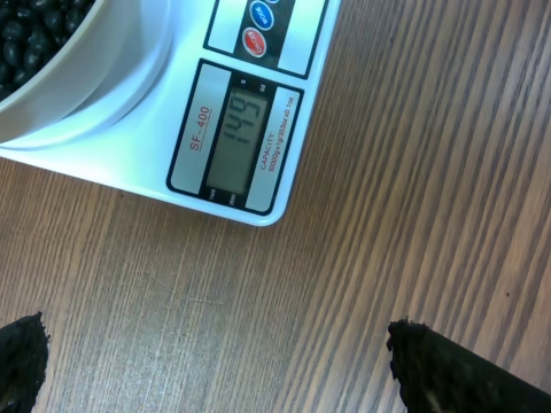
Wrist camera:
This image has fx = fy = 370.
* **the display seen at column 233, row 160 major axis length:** 2.0 inches
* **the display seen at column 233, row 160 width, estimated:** 0.8 inches
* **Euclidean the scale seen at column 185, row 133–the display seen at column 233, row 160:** 1.1 inches
